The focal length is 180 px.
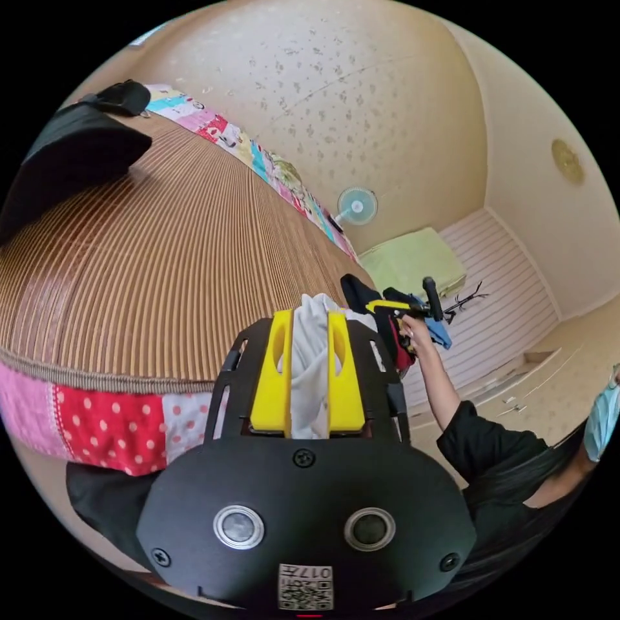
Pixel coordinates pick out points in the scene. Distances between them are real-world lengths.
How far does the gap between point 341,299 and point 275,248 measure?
1.136ft

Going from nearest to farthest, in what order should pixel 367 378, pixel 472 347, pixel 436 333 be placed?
pixel 367 378
pixel 436 333
pixel 472 347

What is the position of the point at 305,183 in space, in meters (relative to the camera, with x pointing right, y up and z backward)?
(-0.068, 1.187, -1.374)

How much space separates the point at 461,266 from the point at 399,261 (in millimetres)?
839

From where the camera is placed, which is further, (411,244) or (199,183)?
(411,244)

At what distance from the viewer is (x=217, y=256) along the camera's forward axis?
282 mm

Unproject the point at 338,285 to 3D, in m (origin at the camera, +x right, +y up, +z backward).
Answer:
(0.106, 0.131, -0.772)

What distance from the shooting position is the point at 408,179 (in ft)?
4.71

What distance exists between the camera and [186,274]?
0.21 m

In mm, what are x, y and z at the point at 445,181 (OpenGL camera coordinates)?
(1550, 1570, -1430)

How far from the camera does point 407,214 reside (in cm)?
187.2

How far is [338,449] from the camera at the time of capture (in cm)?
4.8

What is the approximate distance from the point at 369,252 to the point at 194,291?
8.181ft

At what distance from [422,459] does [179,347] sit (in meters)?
0.23

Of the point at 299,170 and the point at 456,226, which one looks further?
the point at 456,226

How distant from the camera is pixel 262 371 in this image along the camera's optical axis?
0.261ft

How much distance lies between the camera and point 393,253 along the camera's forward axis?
7.243 ft

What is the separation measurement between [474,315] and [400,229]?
60.69 inches

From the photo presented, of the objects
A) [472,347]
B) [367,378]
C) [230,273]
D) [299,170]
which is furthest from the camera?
[472,347]

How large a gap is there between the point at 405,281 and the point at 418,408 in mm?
1787

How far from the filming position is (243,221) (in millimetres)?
398

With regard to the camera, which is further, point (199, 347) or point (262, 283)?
point (262, 283)

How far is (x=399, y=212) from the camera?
6.028 feet
